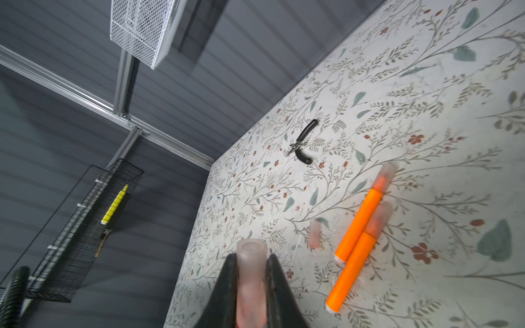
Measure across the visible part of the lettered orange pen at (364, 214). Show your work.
Actual size ~ 13.7 cm
Edges: (338, 262), (393, 163)
Size in pixels = sqrt((393 - 338)**2 + (262 - 163)**2) = 113 px
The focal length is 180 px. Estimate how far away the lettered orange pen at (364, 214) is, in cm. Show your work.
Distance = focal length * actual size / size in pixels = 180 * 13.7 / 113 = 21.8 cm
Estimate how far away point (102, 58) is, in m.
0.629
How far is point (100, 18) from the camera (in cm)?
53.3
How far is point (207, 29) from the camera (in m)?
0.519
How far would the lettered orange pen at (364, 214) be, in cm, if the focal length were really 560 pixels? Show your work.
Distance = focal length * actual size / size in pixels = 560 * 13.7 / 113 = 67.9 cm
